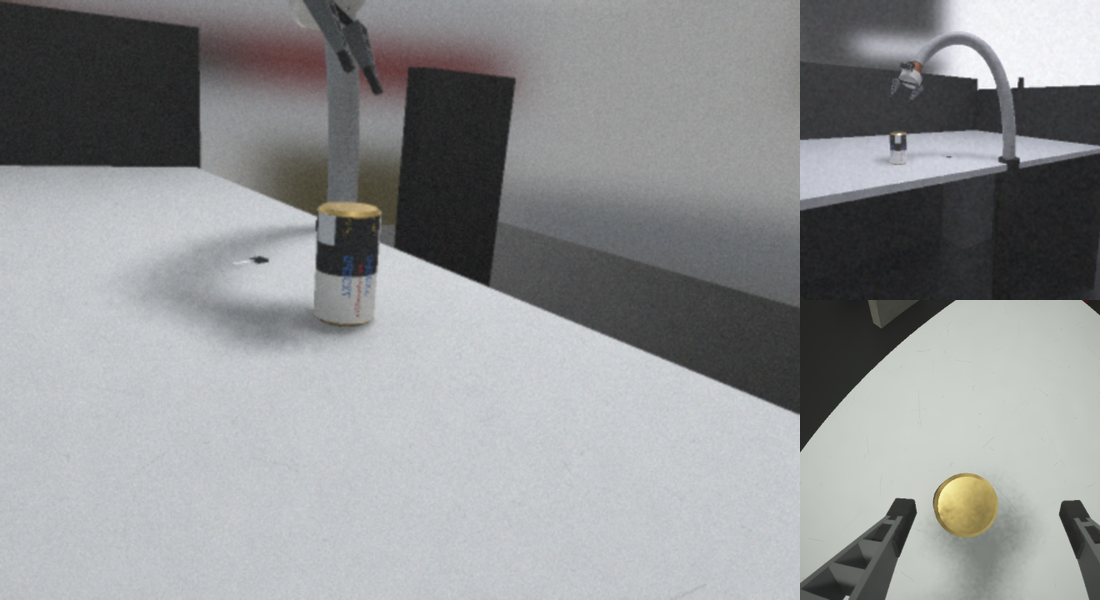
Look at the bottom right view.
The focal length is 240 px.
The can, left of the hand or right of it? left
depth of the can 22.7cm
